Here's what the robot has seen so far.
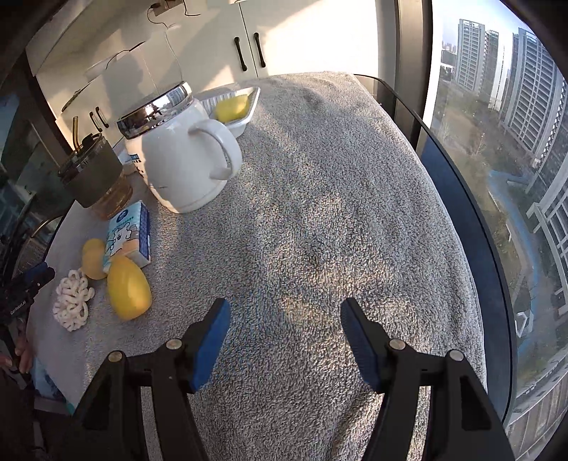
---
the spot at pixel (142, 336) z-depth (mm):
144
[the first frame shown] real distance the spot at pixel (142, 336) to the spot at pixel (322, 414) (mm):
152
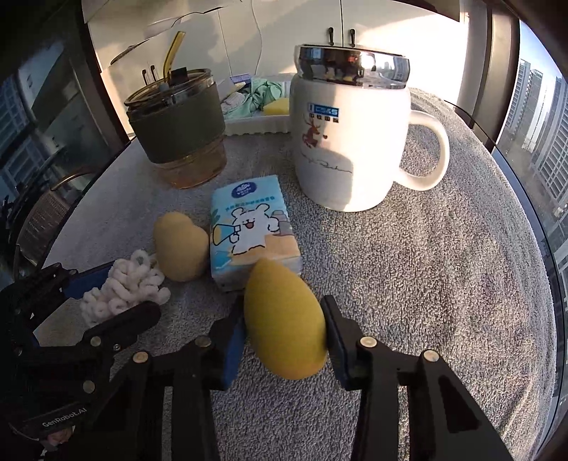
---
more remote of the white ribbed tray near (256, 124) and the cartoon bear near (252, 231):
white ribbed tray
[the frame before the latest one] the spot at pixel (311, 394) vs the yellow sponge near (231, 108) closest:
spot at pixel (311, 394)
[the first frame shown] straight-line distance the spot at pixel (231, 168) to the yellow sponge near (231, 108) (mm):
208
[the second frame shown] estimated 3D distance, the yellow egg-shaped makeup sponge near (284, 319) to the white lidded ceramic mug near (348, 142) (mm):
103
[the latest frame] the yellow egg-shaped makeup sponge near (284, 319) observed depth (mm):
88
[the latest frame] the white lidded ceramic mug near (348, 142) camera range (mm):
114
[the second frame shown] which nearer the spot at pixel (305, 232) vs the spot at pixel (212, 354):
spot at pixel (212, 354)
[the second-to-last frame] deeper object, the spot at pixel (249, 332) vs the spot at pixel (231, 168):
spot at pixel (231, 168)
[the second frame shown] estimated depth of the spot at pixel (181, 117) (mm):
138
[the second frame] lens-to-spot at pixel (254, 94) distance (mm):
275
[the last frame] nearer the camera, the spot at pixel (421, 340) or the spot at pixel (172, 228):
spot at pixel (421, 340)
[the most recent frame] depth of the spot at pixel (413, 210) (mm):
158
